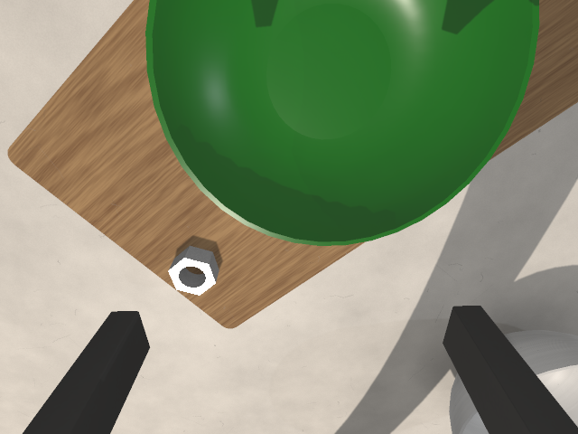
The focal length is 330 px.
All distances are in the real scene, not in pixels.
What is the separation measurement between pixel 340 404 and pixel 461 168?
29.4 cm

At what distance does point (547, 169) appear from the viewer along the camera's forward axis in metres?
0.237

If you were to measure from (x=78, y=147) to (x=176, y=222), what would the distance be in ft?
0.267

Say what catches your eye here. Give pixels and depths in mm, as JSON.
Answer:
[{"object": "bowl", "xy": [337, 105], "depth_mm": 208}, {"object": "nut", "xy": [191, 278], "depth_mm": 265}]

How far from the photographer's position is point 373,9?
184 mm

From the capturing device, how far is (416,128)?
0.207 metres

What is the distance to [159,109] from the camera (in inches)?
6.42

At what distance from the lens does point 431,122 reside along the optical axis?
202 millimetres

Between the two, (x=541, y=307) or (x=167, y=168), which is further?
(x=541, y=307)

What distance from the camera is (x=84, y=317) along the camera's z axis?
0.957 feet

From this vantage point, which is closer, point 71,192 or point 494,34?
point 494,34

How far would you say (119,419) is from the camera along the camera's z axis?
0.363 meters

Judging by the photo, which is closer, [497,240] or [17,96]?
[17,96]

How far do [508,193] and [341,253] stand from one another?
13.2cm

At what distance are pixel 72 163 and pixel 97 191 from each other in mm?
24

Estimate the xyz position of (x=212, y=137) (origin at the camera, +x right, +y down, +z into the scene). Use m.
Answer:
(-0.045, -0.047, 0.194)

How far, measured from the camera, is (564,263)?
0.278 m

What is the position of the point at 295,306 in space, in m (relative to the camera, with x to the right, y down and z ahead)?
(0.006, 0.081, 0.292)
